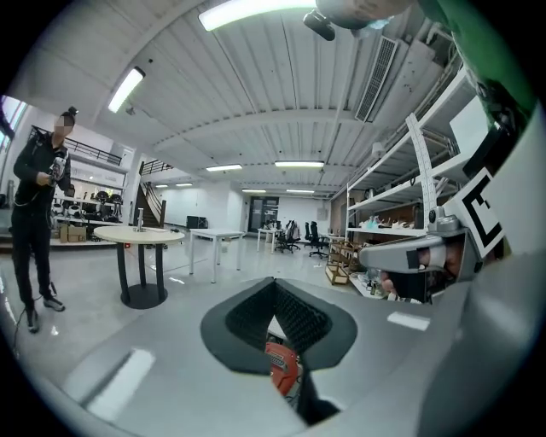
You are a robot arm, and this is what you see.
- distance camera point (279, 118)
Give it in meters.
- 1.834 meters
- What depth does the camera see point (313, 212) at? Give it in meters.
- 5.104 meters
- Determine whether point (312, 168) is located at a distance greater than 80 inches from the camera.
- yes
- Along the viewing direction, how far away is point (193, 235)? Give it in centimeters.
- 187.3 centimeters
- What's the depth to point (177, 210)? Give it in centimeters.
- 543.4 centimeters
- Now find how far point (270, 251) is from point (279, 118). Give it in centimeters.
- 384.0 centimeters
